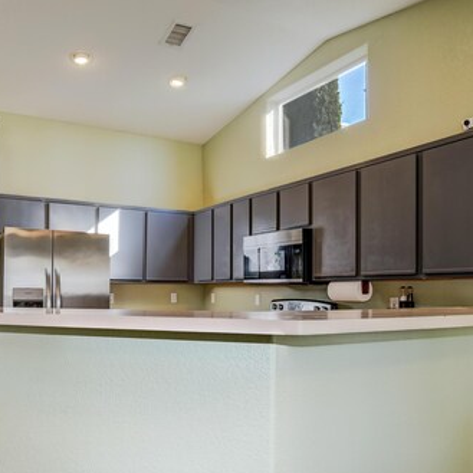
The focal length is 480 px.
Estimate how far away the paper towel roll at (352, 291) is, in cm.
352.7
